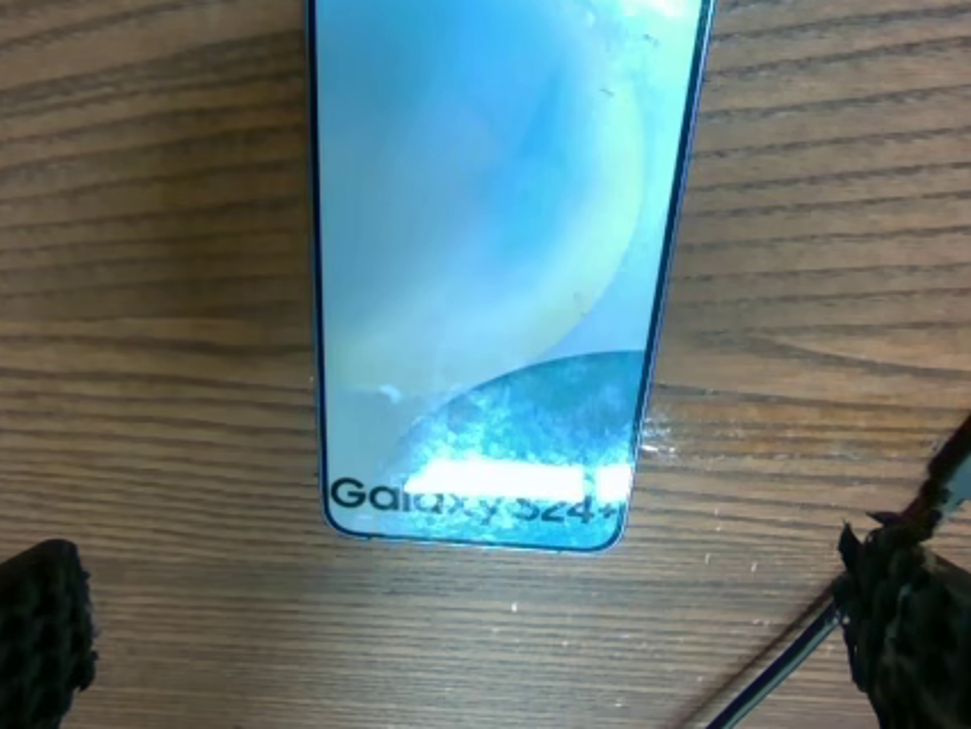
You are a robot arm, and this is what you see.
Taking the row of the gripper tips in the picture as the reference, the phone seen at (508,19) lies above it.
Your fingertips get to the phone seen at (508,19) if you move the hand 12 mm to the right, 61 mm up and 77 mm forward.
